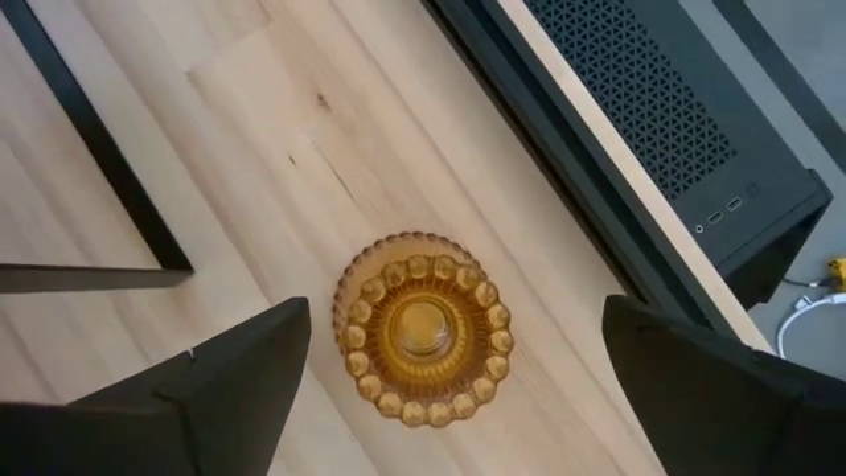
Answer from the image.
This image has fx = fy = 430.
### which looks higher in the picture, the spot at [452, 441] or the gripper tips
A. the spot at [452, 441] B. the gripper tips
B

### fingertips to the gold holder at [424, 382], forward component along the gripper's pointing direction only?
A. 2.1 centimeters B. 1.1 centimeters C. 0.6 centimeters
A

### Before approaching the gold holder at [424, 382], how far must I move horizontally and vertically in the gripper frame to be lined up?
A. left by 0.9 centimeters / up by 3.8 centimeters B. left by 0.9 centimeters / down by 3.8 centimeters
B

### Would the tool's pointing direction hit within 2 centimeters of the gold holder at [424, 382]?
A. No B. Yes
A

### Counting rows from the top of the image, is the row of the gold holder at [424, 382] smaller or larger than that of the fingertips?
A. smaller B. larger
B

